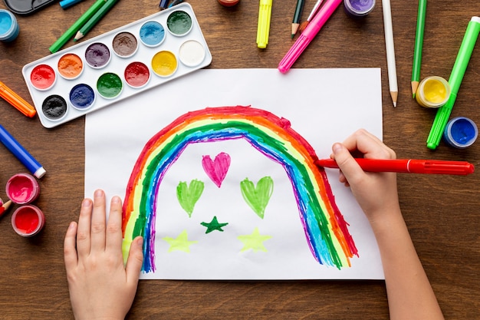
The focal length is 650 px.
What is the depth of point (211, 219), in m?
0.658
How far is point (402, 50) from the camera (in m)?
0.668
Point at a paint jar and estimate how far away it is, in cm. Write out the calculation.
Position in the image: (22, 189)
Edge pixels: (5, 188), (39, 189)
Apparent size = sqrt((39 - 5)^2 + (189 - 188)^2) = 34 px
Physical size: about 3.4 cm
Distance from the camera = focal length * physical size / apparent size = 650 * 3.4 / 34 = 65.0 cm
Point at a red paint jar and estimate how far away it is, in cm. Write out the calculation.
Position in the image: (27, 220)
Edge pixels: (11, 225), (44, 216)
Apparent size = sqrt((44 - 11)^2 + (225 - 216)^2) = 34 px
Physical size: about 3.4 cm
Distance from the camera = focal length * physical size / apparent size = 650 * 3.4 / 34 = 65.0 cm
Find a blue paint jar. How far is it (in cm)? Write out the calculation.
Position in the image: (460, 132)
Edge pixels: (443, 136), (478, 128)
Apparent size = sqrt((478 - 443)^2 + (136 - 128)^2) = 36 px
Physical size: about 3.6 cm
Distance from the camera = focal length * physical size / apparent size = 650 * 3.6 / 36 = 65.0 cm
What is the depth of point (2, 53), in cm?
66.5
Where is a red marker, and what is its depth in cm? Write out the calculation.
Position in the image: (407, 166)
Edge pixels: (315, 163), (473, 167)
Apparent size = sqrt((473 - 315)^2 + (167 - 163)^2) = 158 px
Physical size: about 14.2 cm
Distance from the camera = focal length * physical size / apparent size = 650 * 14.2 / 158 = 58.4 cm
